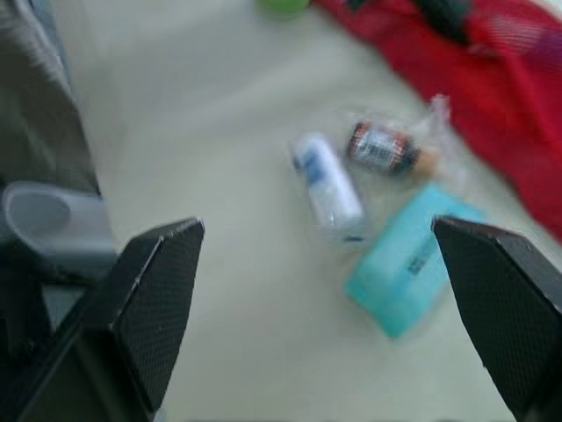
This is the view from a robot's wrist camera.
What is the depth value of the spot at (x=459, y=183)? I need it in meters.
0.245 meters
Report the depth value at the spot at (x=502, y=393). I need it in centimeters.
6.9 centimeters
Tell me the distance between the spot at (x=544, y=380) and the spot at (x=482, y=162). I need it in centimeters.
22.9 centimeters
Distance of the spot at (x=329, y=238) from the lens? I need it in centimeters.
22.3 centimeters
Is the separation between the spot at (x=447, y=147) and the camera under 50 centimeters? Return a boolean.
true
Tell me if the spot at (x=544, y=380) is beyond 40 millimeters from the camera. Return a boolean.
true
